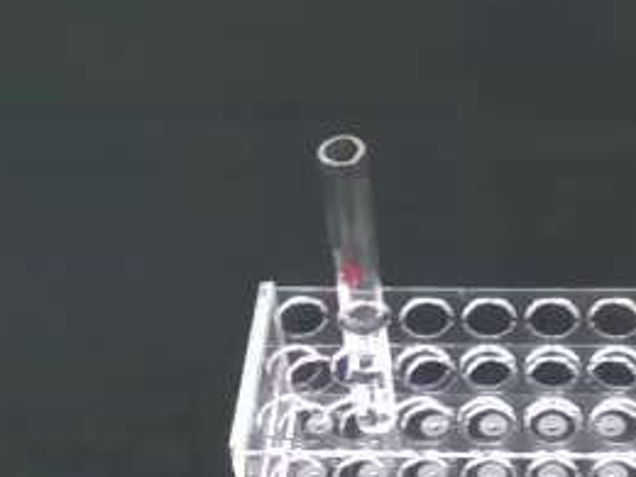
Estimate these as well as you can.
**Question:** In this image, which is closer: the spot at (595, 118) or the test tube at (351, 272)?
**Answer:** the test tube at (351, 272)

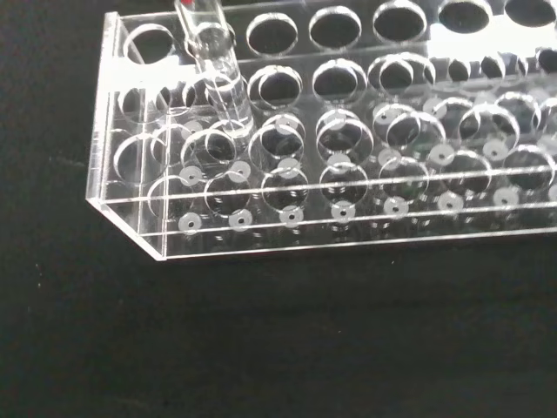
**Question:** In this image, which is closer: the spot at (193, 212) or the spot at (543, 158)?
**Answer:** the spot at (543, 158)

